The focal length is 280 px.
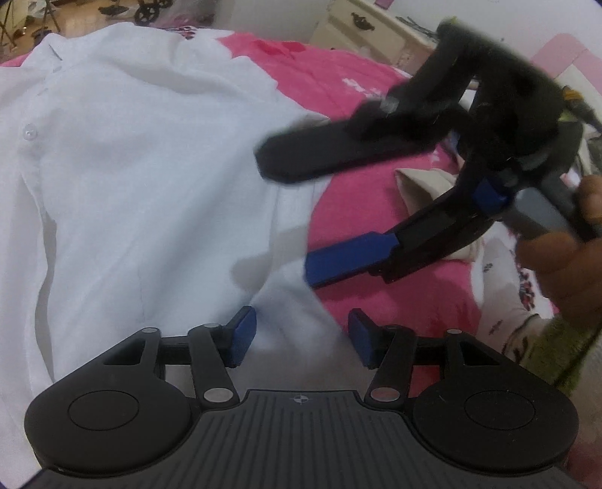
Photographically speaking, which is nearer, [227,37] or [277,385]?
[277,385]

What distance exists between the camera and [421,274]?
22.4 cm

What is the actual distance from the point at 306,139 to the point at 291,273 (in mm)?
118

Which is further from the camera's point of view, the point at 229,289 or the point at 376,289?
the point at 376,289

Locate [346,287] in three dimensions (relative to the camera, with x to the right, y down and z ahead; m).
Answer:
(0.029, 0.026, 0.186)

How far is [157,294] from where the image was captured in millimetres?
132

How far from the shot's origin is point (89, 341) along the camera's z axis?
105 millimetres

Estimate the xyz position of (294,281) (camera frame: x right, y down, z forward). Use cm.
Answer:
(-0.5, 1.9, 16.8)

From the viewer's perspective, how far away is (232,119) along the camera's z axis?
19.4cm

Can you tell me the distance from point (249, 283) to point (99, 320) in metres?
0.087

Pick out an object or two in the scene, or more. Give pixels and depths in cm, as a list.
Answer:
- cream dresser [372,29]: 73.1 cm
- pink bedspread [338,87]: 31.6 cm
- white button-up shirt [143,169]: 15.3 cm

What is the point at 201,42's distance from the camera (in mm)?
264

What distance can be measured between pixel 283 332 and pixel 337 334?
34 millimetres

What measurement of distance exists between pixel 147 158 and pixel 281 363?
15.1 cm

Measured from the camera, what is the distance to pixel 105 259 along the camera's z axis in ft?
0.413

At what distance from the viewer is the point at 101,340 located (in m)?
0.109

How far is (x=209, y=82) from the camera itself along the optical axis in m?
0.193

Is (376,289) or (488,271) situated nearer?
(376,289)
